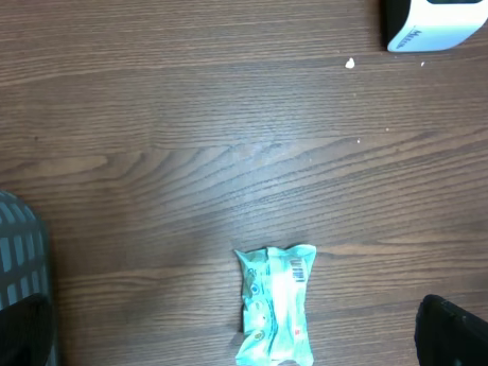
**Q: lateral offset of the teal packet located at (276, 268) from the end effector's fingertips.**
48 mm right

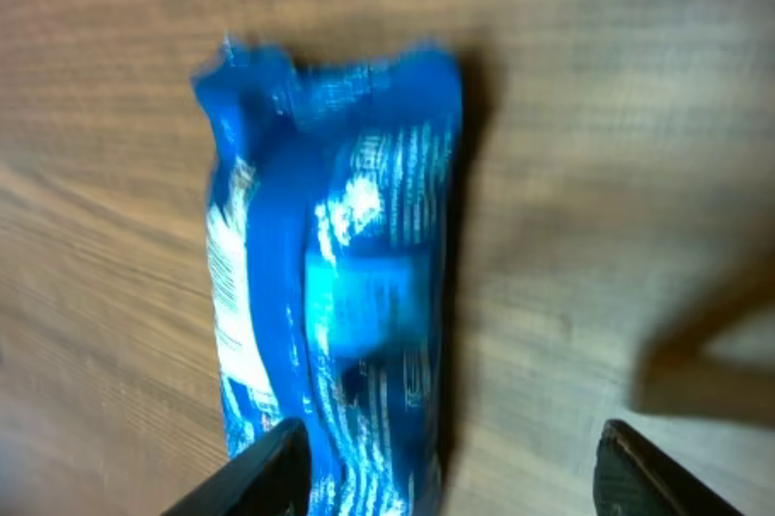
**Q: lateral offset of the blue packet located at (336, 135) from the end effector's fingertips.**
19 mm left

